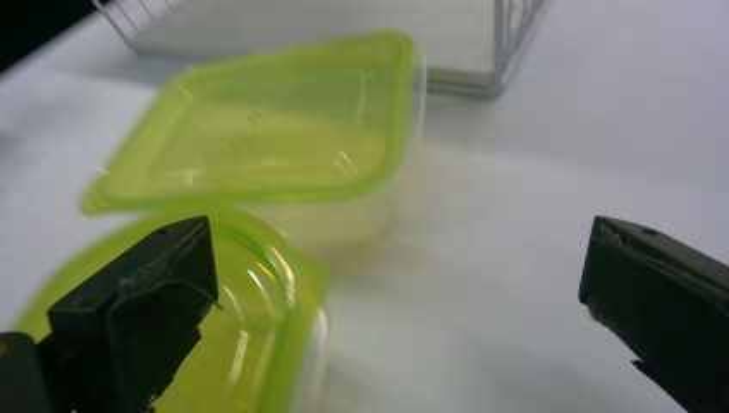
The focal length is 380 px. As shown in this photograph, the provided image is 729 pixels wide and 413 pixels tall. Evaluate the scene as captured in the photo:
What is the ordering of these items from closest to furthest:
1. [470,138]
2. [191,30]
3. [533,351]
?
[533,351] → [470,138] → [191,30]

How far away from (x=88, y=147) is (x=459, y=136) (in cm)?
28.7

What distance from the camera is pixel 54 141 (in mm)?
313

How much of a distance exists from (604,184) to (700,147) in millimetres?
46

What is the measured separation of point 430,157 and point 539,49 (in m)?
0.107

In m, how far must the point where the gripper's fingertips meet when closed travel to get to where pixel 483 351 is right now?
0.065

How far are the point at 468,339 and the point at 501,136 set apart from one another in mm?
108

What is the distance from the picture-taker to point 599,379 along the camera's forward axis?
4.92 inches

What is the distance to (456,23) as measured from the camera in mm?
242

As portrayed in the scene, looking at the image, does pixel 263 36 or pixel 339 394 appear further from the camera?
pixel 263 36

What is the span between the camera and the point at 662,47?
0.677ft

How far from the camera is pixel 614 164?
0.171 m

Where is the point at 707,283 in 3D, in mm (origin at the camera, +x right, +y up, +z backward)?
(56, -13, -60)

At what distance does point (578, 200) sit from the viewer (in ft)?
0.540

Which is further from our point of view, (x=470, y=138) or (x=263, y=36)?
(x=263, y=36)

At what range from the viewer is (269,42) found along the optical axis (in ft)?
0.944

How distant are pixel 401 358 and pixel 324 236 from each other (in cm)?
7.0

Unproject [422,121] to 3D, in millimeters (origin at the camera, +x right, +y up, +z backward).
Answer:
(33, 48, -211)

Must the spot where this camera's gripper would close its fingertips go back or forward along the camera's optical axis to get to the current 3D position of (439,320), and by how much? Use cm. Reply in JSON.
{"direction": "forward", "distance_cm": 3.7}

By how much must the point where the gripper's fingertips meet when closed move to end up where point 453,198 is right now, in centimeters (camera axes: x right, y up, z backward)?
(3.4, 1.0, -6.9)

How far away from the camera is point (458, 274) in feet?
0.519

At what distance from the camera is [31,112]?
355 mm

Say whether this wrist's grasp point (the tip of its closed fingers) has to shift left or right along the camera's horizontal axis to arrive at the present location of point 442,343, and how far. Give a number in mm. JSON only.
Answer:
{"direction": "right", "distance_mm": 22}

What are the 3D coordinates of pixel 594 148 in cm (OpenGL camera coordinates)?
(11.0, 2.7, -17.8)

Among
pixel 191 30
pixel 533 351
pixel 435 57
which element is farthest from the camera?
pixel 191 30

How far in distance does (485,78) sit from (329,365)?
0.168 m

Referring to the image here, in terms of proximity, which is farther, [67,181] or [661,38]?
[67,181]
